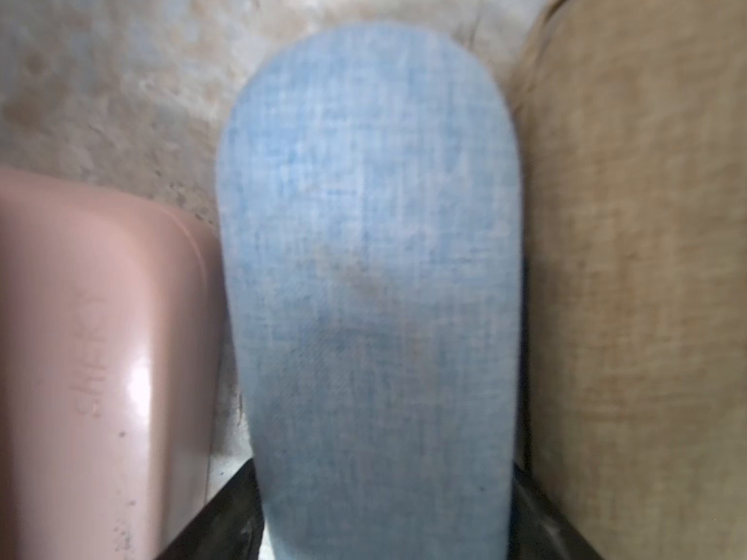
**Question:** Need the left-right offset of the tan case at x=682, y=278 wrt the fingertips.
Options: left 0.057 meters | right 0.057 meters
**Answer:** right 0.057 meters

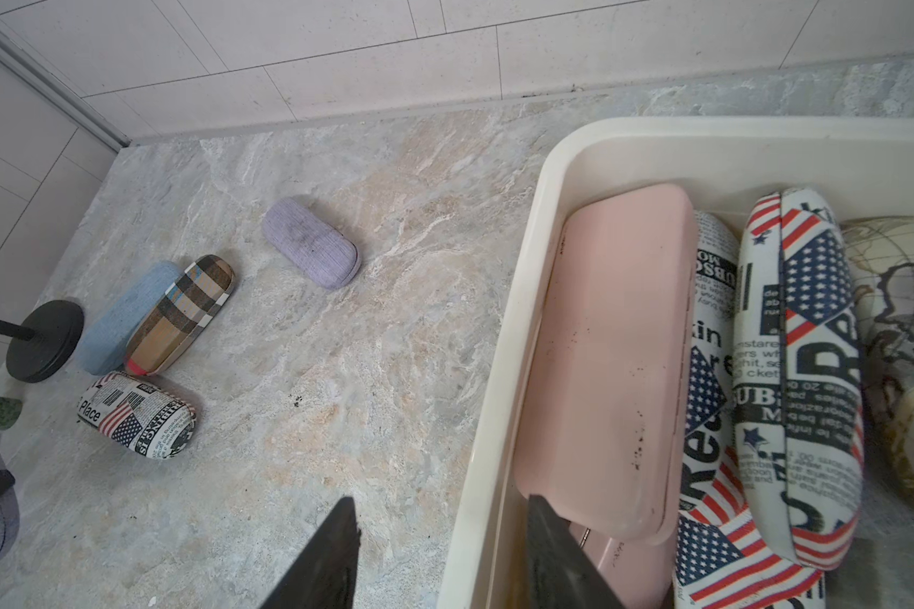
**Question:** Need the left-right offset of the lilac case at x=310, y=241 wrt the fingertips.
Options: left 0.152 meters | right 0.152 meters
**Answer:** left 0.152 meters

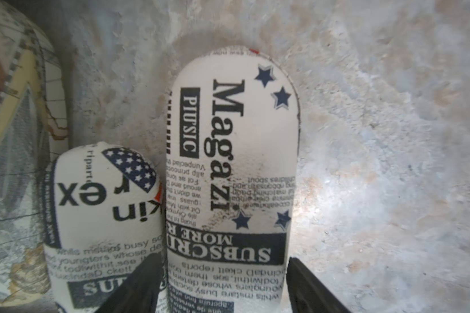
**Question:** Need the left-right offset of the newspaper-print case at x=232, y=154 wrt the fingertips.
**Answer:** Right 0.003 meters

